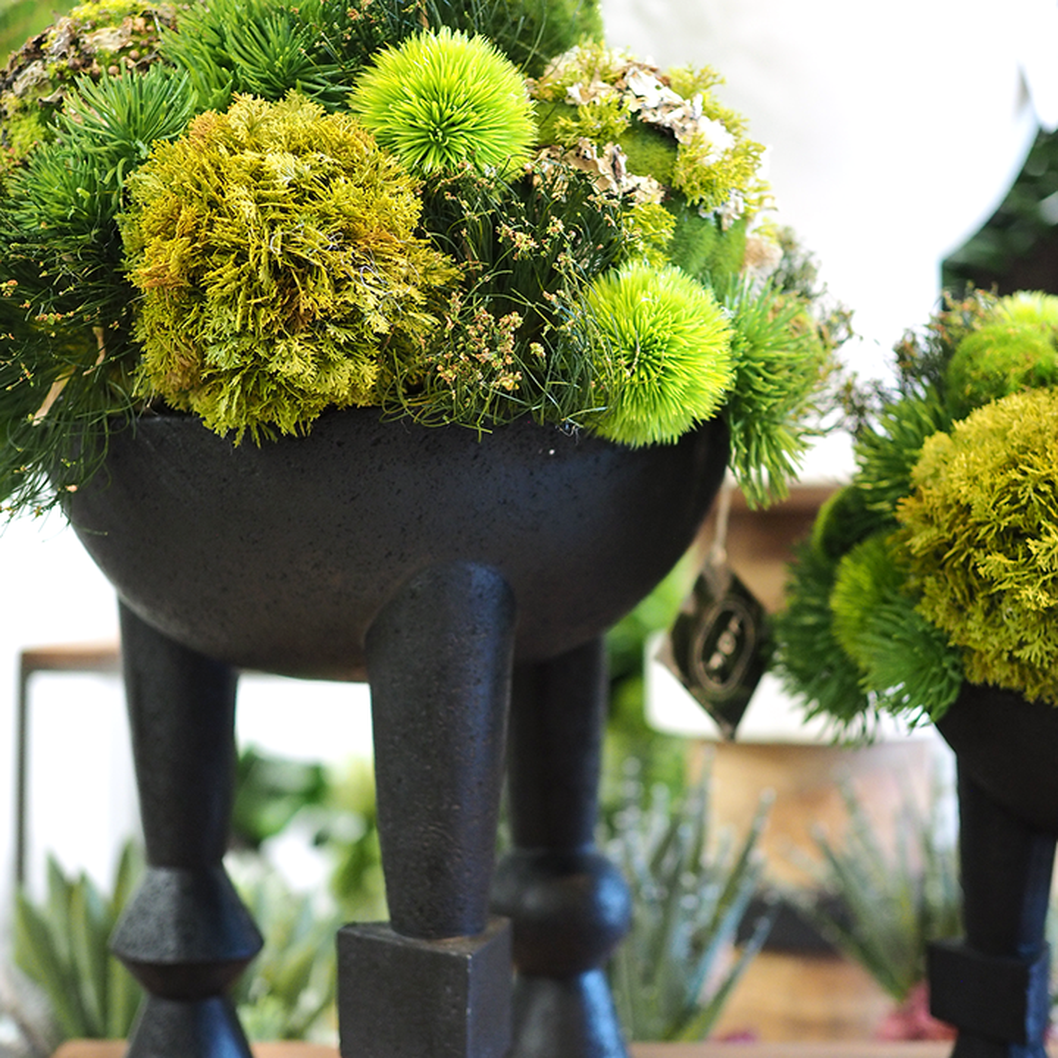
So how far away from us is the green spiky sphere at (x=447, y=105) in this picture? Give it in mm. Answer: 644
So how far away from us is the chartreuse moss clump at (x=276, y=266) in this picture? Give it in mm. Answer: 611
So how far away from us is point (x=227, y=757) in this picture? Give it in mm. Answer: 828
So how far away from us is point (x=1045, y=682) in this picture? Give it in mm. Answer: 696
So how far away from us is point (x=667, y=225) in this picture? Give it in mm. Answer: 692
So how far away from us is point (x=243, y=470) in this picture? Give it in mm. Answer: 676
